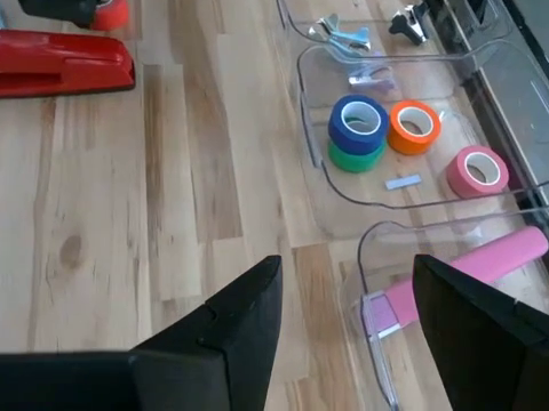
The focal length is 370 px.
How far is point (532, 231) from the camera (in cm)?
32.4
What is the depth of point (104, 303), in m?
0.321
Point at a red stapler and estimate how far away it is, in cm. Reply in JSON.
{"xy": [5, 63], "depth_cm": 35.8}
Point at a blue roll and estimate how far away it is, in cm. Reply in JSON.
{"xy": [360, 119], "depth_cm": 40.8}
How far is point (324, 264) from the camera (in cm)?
36.9
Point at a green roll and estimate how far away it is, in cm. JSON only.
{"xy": [352, 163], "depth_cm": 40.6}
